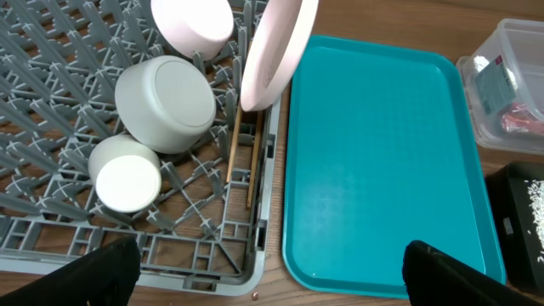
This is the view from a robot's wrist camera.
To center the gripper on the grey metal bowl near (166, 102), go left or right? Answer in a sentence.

To line up with the grey metal bowl near (166, 102), the gripper must shift left.

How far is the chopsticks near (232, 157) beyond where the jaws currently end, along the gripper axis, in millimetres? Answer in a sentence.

Along the gripper's pointing direction, the chopsticks near (232, 157) lies ahead of the fingertips by 265 mm.

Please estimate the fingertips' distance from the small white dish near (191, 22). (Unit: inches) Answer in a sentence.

The small white dish near (191, 22) is located 13.6 in from the end effector's fingertips.

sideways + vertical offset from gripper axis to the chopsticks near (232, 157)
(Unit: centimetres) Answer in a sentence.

Aligning the claw with the chopsticks near (232, 157) in the gripper frame takes 5.5 cm left and 9.8 cm down.

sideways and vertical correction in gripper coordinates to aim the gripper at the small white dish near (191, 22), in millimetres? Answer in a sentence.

Aligning the claw with the small white dish near (191, 22) in the gripper's frame takes 105 mm left and 69 mm up.

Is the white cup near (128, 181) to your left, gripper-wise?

Yes.

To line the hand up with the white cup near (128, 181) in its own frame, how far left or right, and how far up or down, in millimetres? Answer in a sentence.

The in-plane displacement from the gripper axis to the white cup near (128, 181) amounts to 134 mm left and 64 mm down.

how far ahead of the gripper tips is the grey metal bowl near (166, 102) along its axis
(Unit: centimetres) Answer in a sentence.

To be level with the grey metal bowl near (166, 102), the gripper must still advance 21.3 cm.

